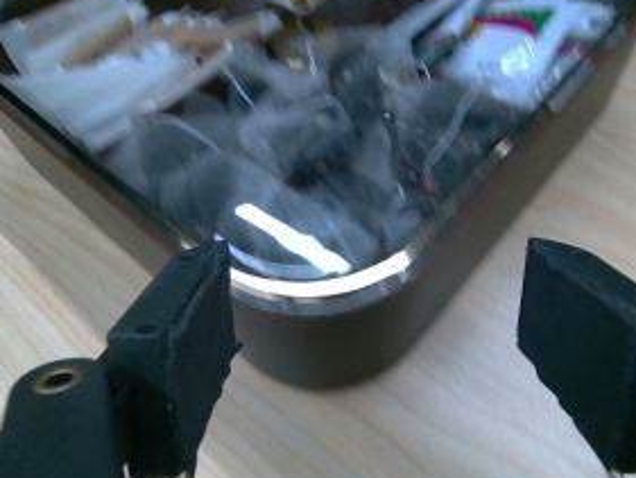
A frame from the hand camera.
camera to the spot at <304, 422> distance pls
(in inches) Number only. 6.9
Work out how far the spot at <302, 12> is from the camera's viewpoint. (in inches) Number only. 9.1
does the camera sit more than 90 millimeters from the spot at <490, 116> yes
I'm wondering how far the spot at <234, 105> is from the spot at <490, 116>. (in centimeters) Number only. 10.1
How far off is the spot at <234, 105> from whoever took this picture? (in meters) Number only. 0.203
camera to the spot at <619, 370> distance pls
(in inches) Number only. 2.7
